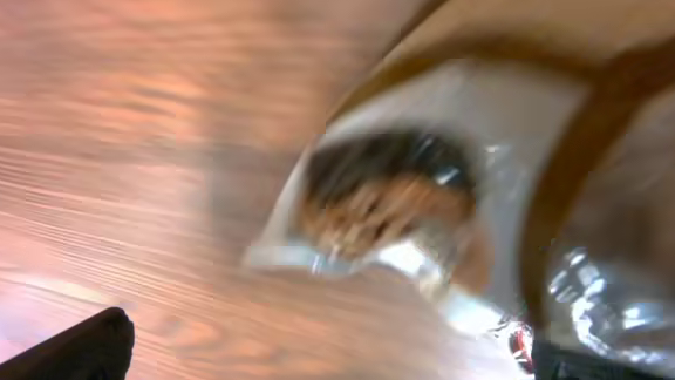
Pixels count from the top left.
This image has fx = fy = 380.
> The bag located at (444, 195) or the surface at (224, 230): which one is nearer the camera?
The bag located at (444, 195).
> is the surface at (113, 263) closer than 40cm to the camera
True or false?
True.
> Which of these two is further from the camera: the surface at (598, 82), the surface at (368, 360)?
The surface at (368, 360).
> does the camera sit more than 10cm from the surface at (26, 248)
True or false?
True.
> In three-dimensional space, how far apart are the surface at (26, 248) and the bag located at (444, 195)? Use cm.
Around 24.2cm.
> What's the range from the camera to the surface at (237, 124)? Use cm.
Around 10.4cm.
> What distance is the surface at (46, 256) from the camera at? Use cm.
Around 20.7cm.
